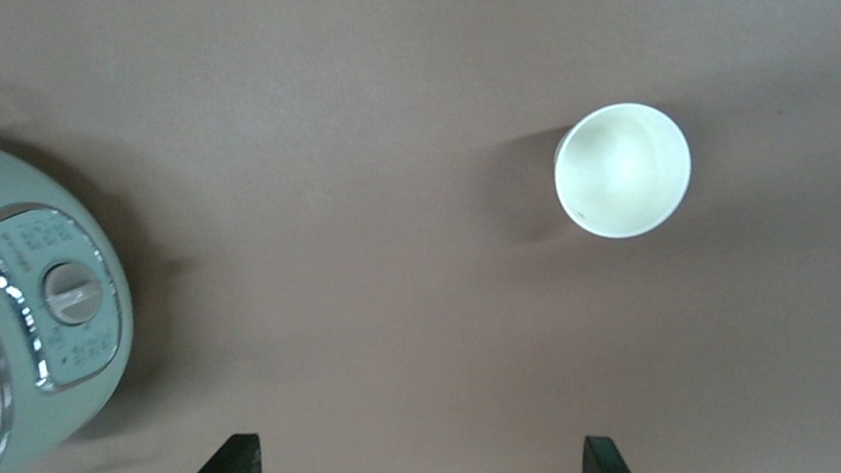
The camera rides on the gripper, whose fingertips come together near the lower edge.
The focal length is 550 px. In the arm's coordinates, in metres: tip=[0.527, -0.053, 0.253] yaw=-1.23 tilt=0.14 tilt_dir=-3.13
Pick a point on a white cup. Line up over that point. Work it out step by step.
White cup: pixel (622, 161)
Where the gripper would land: (458, 264)
Offset right in the picture: about 0.119 m
Offset up in the picture: about 0.076 m
Picture right, in the arm's axes = (cos(yaw), sin(yaw)) = (cos(-1.23), sin(-1.23)) = (0.334, -0.942)
Picture up, in the arm's axes = (-sin(yaw), cos(yaw)) = (0.942, 0.334)
Move = offset right * picture right + offset up * picture up = 0.119 * (0.334, -0.942) + 0.076 * (0.942, 0.334) = (0.111, -0.087) m
Target = tip + move = (0.527, -0.053) + (0.111, -0.087) = (0.638, -0.140) m
Distance to move = sqrt(0.111^2 + (-0.087)^2) = 0.141 m
Lined up to begin with (within 0.02 m)? 0.141 >= 0.02, so no
